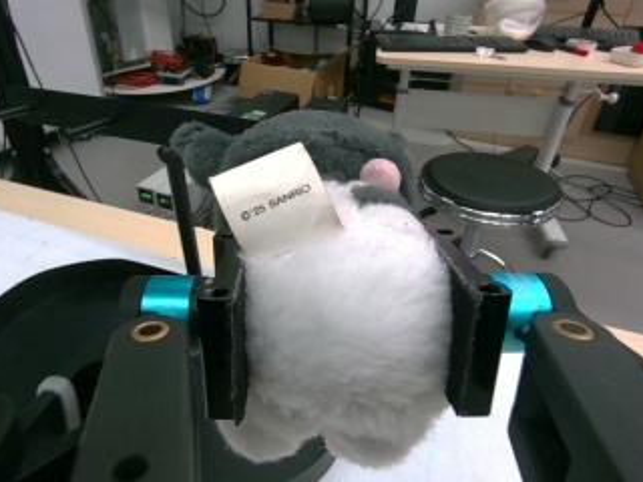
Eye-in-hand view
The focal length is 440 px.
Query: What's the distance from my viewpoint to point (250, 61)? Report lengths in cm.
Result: Depth: 250.3 centimetres.
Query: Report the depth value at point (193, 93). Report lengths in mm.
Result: Depth: 2779 millimetres.
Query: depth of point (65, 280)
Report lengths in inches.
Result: Approximately 14.9 inches.
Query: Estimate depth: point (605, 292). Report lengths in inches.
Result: I'd say 57.2 inches.
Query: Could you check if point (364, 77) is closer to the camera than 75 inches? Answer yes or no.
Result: no
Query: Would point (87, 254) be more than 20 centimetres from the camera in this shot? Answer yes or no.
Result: yes
